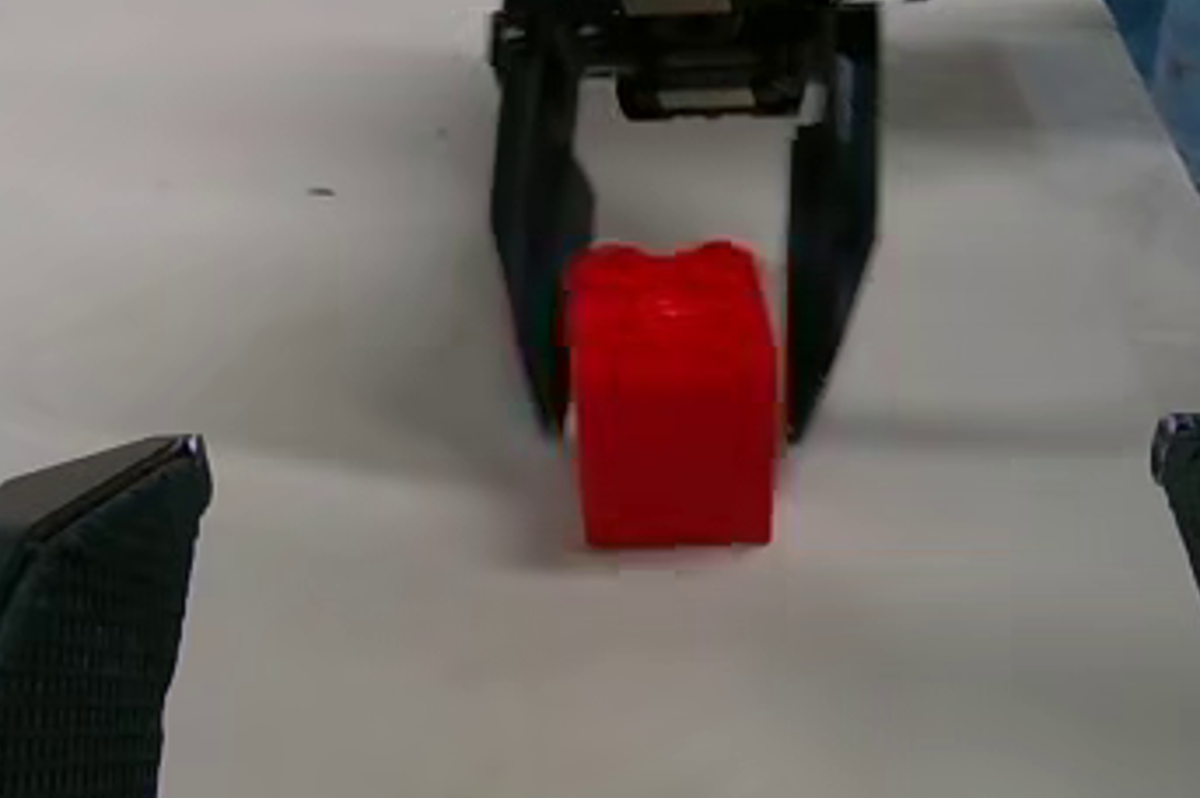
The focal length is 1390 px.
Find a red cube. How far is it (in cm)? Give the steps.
Pixel: (673, 390)
Endpoints: (672, 251), (681, 548)
Size in pixels = √((681 - 672)² + (548 - 251)²) = 297 px
Real size ≈ 4.9 cm
Distance from the camera = focal length · real size / size in pixels = 1390 · 4.9 / 297 = 22.9 cm
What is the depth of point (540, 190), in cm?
25.1
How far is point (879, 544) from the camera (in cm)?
23.2
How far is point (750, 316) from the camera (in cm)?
21.0
